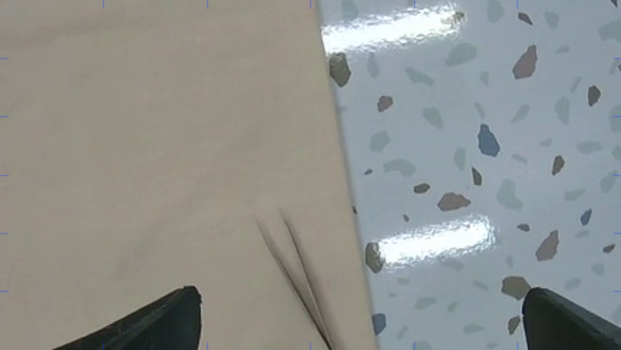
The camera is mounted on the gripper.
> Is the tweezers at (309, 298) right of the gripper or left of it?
Left.
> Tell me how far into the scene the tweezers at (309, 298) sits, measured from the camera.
About 36.5 cm.
